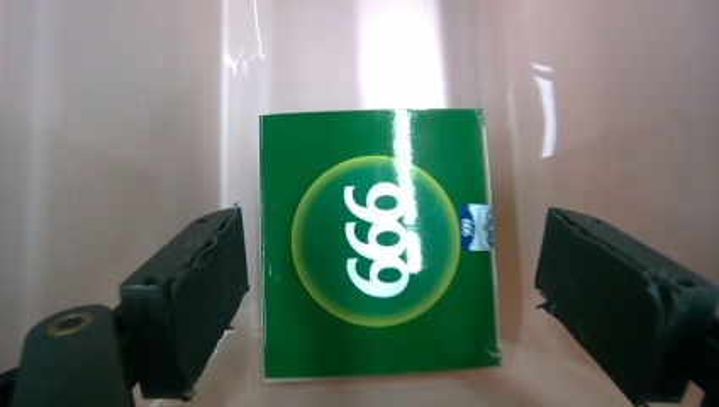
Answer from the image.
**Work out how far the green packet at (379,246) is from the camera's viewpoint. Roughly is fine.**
roughly 13 centimetres

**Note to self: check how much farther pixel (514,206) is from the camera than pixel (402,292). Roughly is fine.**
roughly 7 centimetres

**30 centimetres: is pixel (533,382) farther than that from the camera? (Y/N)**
N

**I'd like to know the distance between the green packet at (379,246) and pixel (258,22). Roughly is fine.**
roughly 15 centimetres

